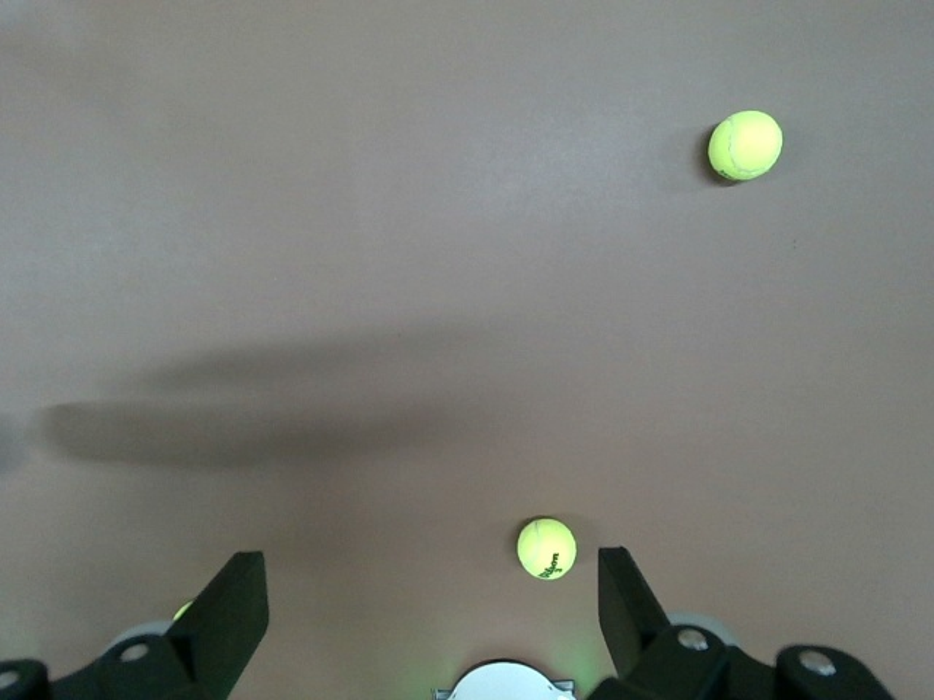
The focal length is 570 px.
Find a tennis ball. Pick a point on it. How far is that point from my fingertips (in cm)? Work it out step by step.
Where the fingertips would meet: pixel (433, 557), depth: about 16.4 cm
Tennis ball: pixel (745, 149), depth: about 54.1 cm
Ahead = object depth - fingertip depth = 54.1 - 16.4 = 37.7 cm
Right of the fingertips: about 27.6 cm
Down from the fingertips: about -25.6 cm
Distance = sqrt(ahead^2 + right^2 + down^2) = sqrt(37.7^2 + 27.6^2 + (-25.6)^2) = 53.3 cm
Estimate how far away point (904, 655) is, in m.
0.708
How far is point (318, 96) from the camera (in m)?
0.592
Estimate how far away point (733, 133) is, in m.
0.543
